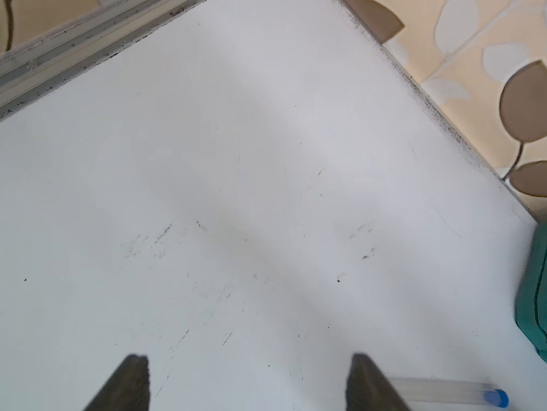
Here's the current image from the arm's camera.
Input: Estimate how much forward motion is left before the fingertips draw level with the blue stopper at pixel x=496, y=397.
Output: 17.4 cm.
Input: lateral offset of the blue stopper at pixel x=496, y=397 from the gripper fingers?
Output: 26.0 cm right.
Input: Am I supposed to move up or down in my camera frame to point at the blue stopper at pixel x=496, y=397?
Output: Down.
